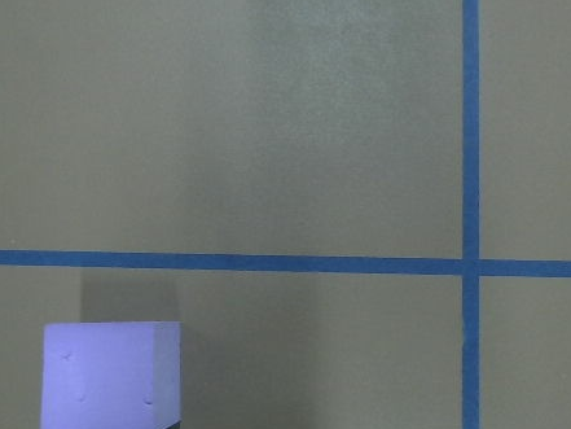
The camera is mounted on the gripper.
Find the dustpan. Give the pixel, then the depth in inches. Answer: Not in the image
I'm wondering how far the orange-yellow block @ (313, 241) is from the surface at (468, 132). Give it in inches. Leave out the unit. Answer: No orange-yellow block in this image
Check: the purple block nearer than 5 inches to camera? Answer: No
